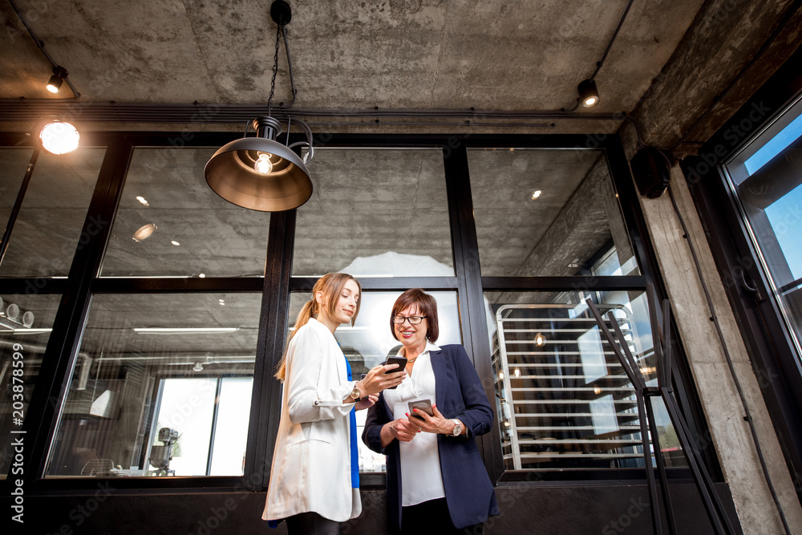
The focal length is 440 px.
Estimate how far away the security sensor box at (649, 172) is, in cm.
319.5
